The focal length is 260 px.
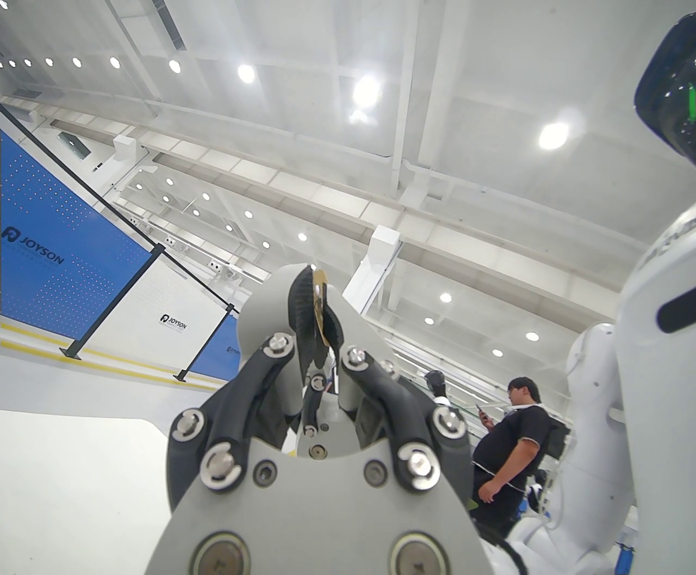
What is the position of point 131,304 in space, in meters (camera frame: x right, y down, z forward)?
(-1.701, 0.115, 2.180)

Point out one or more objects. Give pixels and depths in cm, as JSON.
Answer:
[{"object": "key", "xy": [319, 299], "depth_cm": 13.6}]

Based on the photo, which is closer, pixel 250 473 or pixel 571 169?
pixel 250 473

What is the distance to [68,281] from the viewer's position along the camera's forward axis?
5.624 ft

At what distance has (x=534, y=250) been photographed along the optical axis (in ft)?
12.956

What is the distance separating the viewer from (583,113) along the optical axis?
2366 millimetres

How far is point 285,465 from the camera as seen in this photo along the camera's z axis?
0.069 meters

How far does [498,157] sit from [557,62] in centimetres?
112.4

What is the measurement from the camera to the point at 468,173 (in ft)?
11.805

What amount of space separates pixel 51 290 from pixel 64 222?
1.540 feet

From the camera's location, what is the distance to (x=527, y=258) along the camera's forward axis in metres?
4.004

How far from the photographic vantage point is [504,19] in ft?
6.934

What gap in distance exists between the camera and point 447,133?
328.1 centimetres

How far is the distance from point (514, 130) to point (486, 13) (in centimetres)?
122.0

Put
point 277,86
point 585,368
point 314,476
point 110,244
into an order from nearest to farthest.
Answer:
point 314,476 < point 585,368 < point 110,244 < point 277,86

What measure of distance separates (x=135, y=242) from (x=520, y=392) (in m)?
3.019

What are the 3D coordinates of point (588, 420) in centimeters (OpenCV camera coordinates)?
(46.3, 23.1, 42.7)

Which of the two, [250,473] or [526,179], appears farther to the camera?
[526,179]
